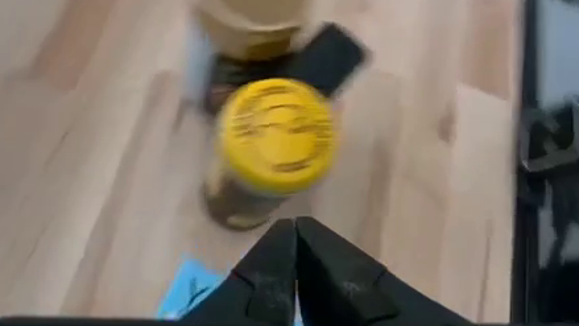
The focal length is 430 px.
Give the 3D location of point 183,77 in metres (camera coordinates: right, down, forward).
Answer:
(-0.073, -0.059, 0.290)

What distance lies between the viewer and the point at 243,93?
0.177 m

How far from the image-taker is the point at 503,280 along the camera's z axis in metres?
0.307

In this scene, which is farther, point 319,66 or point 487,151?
point 487,151

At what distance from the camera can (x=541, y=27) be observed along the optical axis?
39.7 centimetres

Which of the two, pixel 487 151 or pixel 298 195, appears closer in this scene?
pixel 298 195

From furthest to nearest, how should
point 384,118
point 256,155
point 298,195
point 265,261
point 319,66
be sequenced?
point 384,118 > point 298,195 > point 319,66 > point 256,155 > point 265,261

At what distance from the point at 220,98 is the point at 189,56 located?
0.245 ft

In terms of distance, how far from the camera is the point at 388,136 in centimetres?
31.9

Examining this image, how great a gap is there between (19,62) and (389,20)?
278 millimetres

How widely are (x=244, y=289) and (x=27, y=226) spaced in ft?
0.727

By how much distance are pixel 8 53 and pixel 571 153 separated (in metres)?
0.375

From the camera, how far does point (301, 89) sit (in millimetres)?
185

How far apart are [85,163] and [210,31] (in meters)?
0.125

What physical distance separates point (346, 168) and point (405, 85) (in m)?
0.089

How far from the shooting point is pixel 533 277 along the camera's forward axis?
0.313 metres

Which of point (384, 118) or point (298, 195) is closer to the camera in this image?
point (298, 195)

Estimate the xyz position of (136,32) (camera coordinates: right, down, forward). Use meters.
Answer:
(-0.108, -0.092, 0.291)

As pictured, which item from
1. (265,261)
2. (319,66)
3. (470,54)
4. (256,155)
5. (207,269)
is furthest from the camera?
(470,54)

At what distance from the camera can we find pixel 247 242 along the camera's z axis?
0.266 m

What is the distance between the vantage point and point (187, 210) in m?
0.262

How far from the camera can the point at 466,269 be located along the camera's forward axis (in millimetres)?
302

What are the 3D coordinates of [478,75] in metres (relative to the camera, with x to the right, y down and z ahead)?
(0.152, -0.071, 0.361)
